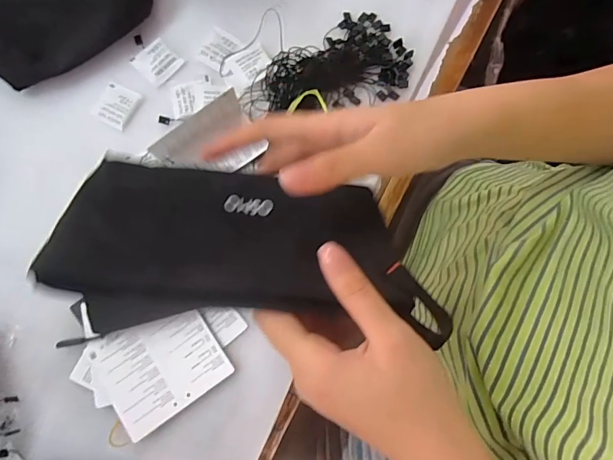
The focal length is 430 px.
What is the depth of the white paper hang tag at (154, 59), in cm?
42.2
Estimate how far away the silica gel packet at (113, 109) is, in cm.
41.5
